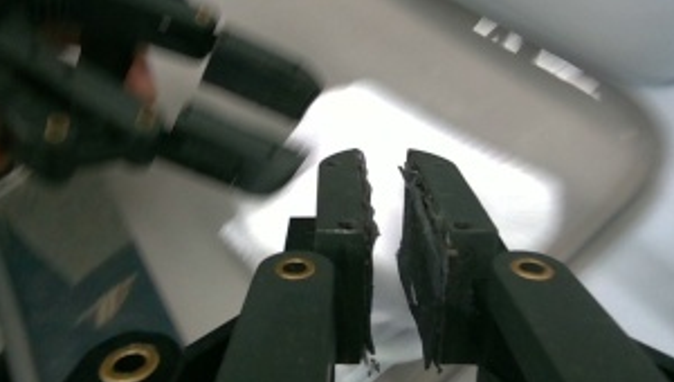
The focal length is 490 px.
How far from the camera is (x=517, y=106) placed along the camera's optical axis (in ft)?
0.613

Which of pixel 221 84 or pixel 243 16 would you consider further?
pixel 243 16

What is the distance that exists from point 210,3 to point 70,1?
13.0 cm

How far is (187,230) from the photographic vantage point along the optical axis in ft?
0.645

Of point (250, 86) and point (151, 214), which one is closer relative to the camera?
point (250, 86)

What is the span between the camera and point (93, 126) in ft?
0.413

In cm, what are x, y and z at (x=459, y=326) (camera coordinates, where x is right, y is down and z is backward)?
(1.9, 2.1, -7.6)

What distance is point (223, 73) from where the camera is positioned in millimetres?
172

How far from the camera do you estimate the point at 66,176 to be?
12.4cm

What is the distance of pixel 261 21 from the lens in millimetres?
253

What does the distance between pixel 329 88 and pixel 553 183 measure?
0.102 metres

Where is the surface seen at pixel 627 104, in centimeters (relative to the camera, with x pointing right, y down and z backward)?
(10.5, -3.1, -17.3)

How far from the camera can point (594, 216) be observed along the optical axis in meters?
0.158

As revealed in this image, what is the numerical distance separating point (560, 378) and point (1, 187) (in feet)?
0.862

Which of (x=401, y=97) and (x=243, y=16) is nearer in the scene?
(x=401, y=97)

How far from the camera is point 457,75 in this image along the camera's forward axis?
0.664 ft

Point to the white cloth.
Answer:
(394,131)

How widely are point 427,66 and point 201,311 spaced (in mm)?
135
